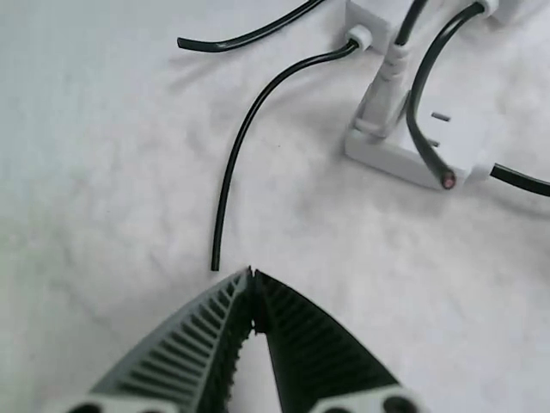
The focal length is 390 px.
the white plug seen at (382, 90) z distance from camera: 0.119 metres
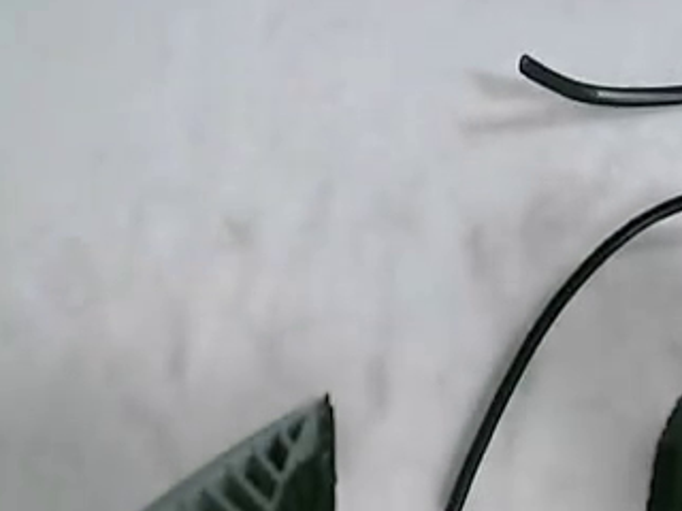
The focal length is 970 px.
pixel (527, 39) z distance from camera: 0.223 metres
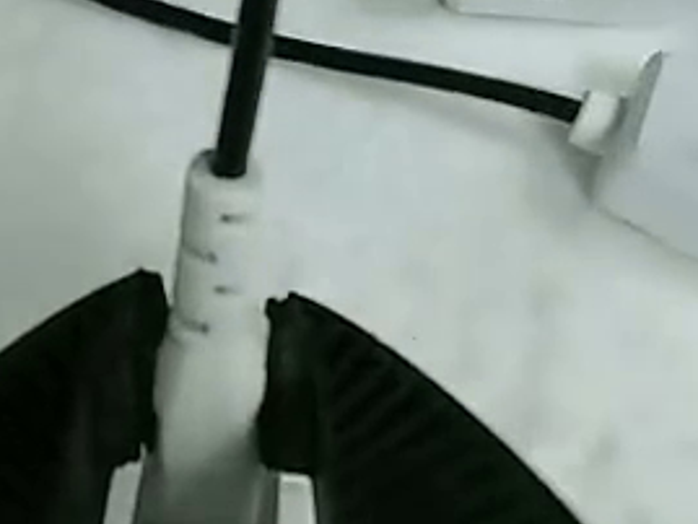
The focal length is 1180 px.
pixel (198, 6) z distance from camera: 0.225 metres
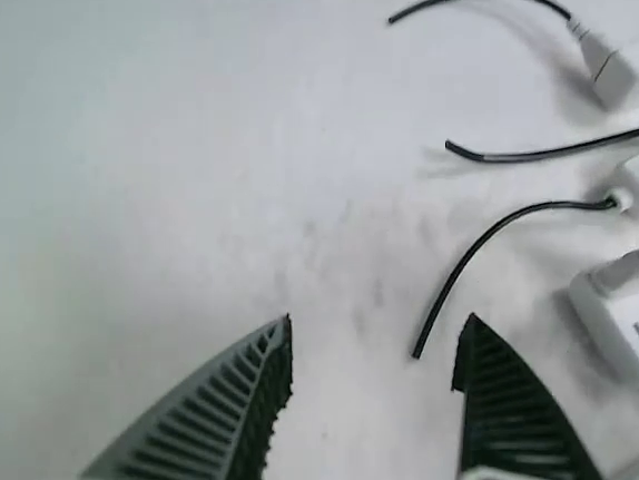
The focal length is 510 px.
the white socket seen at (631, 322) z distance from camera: 0.188 metres
